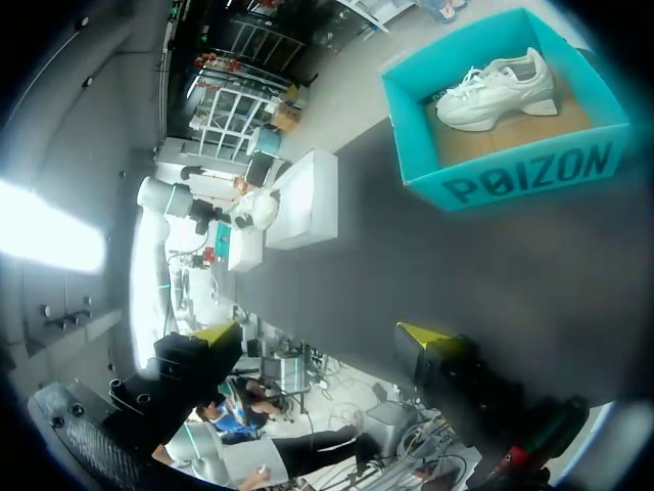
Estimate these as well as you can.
Input: Work out which of point <347, 370> and point <415, 267> is closer to the camera.
Output: Point <415, 267> is closest.
Input: Point <299, 146> is how far from point <175, 275>? Round it.
Output: About 2.3 m, straight-line.
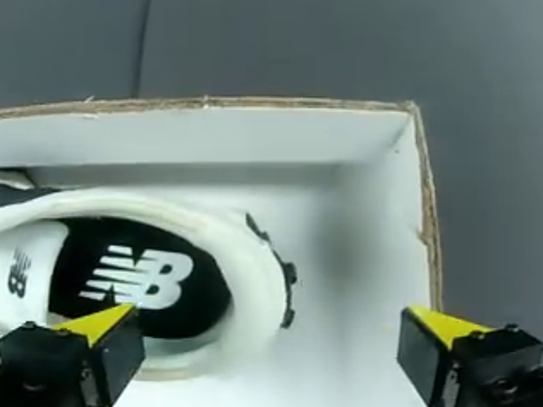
Input: Work out which of point <471, 19> and point <310, 296> is closer to the camera.
Output: Point <310, 296> is closest.
Input: Point <90, 382> is how far from point <126, 7>? Round it.
Output: About 0.3 m, straight-line.
